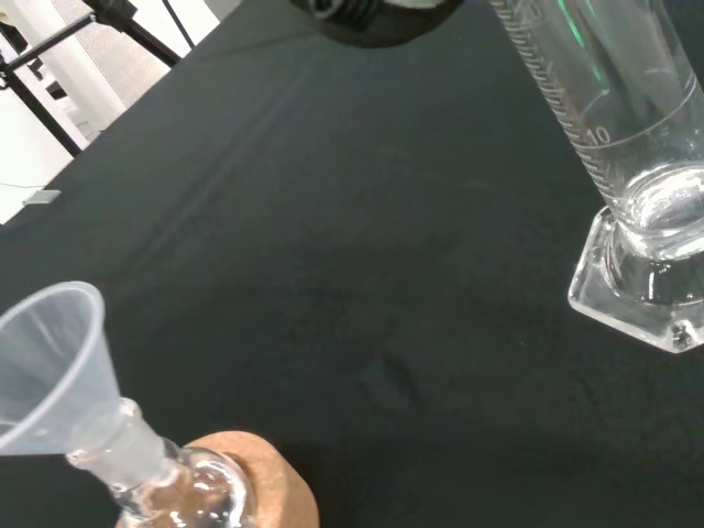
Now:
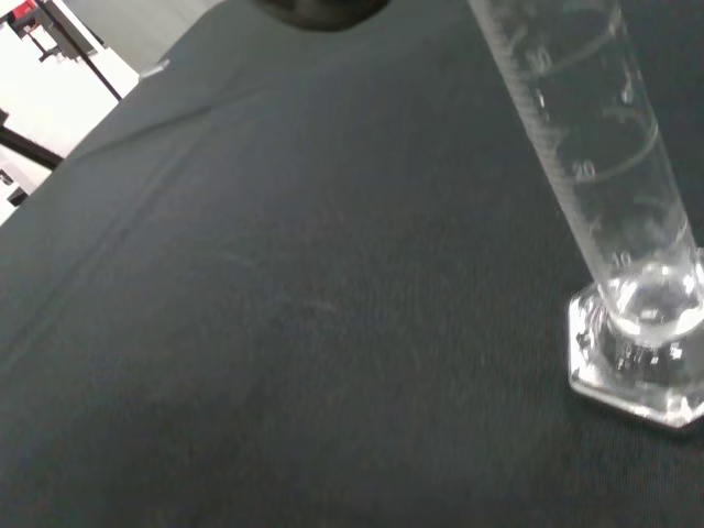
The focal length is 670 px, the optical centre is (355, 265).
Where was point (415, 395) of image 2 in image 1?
[570, 246]
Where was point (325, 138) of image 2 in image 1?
[465, 62]
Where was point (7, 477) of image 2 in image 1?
[209, 290]
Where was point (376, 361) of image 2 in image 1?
[535, 224]
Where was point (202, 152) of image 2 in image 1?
[339, 63]
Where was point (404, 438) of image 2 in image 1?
[563, 271]
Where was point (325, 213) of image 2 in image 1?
[473, 121]
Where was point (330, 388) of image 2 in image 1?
[497, 240]
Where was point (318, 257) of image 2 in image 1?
[472, 153]
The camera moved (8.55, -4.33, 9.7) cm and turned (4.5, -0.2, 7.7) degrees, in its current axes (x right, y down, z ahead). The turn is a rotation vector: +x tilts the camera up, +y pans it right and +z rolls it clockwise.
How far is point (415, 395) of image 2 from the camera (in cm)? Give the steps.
In image 1: (570, 246)
Lens distortion: small
Without the rotation = (570, 246) rotated by (-4.5, 0.2, -7.7) degrees = (571, 270)
Disparity in x = 571 - 415 = 156 px
Pixels from centre = 571 - 355 = 216 px
Depth = (focal length · move right - pixels from centre · move ahead) / disparity = (670 · 8.55 - 216 · 9.7) / 156 = (5728.5 - 2095.2) / 156 = 3633.3 / 156 = 23.3 cm
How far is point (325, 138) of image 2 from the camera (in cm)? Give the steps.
In image 1: (465, 62)
Lens distortion: small
Without the rotation = (465, 62) rotated by (-4.5, 0.2, -7.7) degrees = (441, 105)
Disparity in x = 441 - 325 = 116 px
Pixels from centre = 441 - 355 = 86 px
Depth = (focal length · move right - pixels from centre · move ahead) / disparity = (670 · 8.55 - 86 · 9.7) / 116 = (5728.5 - 834.2) / 116 = 4894.3 / 116 = 42.2 cm
